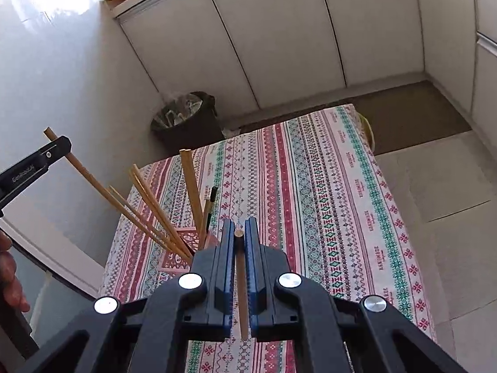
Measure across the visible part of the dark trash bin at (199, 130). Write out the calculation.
Real size ~ 25.6 cm
Opposite edges: (153, 132), (216, 113)
Size in pixels = sqrt((216 - 153)**2 + (132 - 113)**2) = 66 px
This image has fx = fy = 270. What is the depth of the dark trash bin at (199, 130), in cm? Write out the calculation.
Distance from the camera = focal length * real size / size in pixels = 270 * 25.6 / 66 = 104.7 cm
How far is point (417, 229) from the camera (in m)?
0.63
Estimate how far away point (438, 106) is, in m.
0.91
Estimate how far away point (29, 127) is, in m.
0.52
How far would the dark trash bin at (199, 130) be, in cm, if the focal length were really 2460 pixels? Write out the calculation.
Distance from the camera = focal length * real size / size in pixels = 2460 * 25.6 / 66 = 954.2 cm
